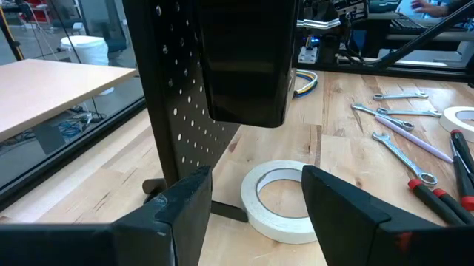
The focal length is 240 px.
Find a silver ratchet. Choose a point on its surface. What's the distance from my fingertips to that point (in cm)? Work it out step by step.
Where the fingertips would meet: pixel (261, 177), depth ≈ 11.0 cm
Silver ratchet: pixel (425, 176), depth ≈ 31.7 cm
Ahead = object depth - fingertip depth = 31.7 - 11.0 = 20.7 cm
Right of the fingertips ≈ 23.9 cm
Down from the fingertips ≈ 3.7 cm
Total distance = sqrt(ahead^2 + right^2 + down^2) = sqrt(20.7^2 + 23.9^2 + 3.7^2) = 31.8 cm
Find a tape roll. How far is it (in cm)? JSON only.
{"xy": [290, 230], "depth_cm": 24.0}
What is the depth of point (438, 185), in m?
0.312
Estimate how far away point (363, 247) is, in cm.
6.6
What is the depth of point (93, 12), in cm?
310.9
